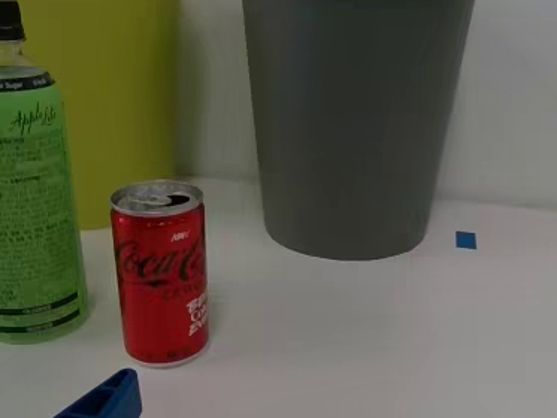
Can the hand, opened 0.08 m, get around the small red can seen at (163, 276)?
yep
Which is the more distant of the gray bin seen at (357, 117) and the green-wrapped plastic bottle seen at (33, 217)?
That's the gray bin.
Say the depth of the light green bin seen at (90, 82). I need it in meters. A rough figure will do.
The depth is 0.48 m.
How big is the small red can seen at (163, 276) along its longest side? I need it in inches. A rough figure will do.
Looks like 4 in.
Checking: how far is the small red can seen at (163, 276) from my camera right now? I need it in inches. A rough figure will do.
Somewhere near 13 in.
